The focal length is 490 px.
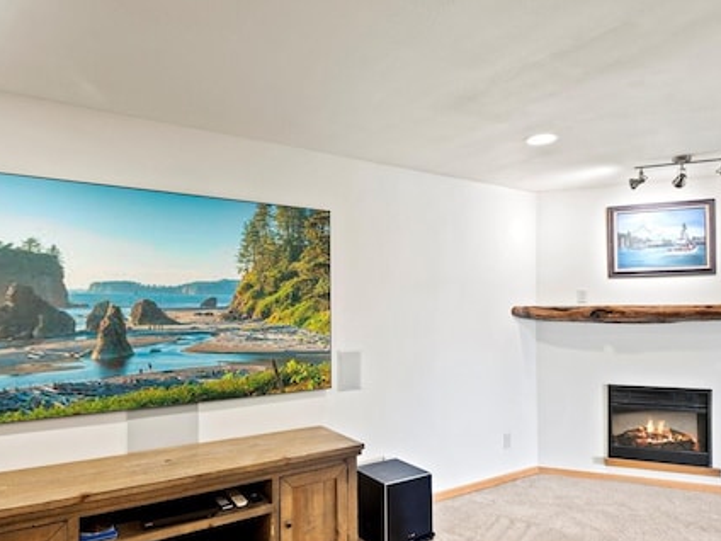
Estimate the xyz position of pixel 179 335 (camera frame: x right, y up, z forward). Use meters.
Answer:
(-1.00, -0.36, 2.66)

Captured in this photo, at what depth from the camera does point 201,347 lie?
2.72 m

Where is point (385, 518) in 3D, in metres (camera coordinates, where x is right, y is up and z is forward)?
(0.14, -1.44, 2.80)

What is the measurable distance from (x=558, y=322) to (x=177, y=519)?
3489 mm

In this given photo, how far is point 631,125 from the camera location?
9.30 ft

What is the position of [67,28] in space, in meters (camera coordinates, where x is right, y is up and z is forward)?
(-1.05, 0.86, 1.76)

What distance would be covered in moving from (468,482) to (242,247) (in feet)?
8.50

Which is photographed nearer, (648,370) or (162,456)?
(162,456)

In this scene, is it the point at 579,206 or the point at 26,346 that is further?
the point at 579,206

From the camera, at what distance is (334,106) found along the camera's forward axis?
98.3 inches

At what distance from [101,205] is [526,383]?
3.62m

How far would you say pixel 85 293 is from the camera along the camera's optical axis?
241 centimetres

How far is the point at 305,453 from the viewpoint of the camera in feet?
8.21

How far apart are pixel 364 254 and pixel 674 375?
2.77m

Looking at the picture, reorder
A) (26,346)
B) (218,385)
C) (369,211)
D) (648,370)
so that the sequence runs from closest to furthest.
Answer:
(26,346) → (218,385) → (369,211) → (648,370)

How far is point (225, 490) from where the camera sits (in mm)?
2457

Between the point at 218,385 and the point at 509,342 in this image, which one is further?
the point at 509,342

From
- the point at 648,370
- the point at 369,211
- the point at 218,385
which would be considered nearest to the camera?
the point at 218,385

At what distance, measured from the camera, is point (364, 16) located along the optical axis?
1.72 m

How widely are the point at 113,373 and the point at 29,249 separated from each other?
0.72 m

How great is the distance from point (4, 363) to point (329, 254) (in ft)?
6.07

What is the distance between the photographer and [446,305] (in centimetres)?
386

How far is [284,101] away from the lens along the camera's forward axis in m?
2.43
